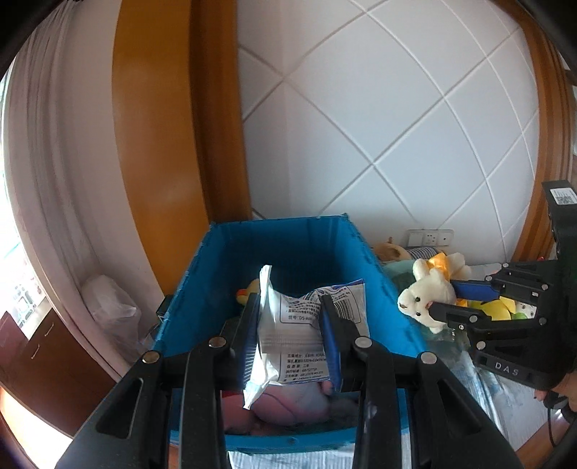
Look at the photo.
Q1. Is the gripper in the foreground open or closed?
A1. It is partly open, with the white packet between its jaws.

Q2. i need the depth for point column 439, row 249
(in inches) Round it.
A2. 33in

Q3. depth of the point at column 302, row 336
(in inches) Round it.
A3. 4in

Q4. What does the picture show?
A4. A black robot gripper holds a white packet with printed text over an open blue bin containing soft-looking items, while another black robot arm on the right holds a white and yellow plush toy.

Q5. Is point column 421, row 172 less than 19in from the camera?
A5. no

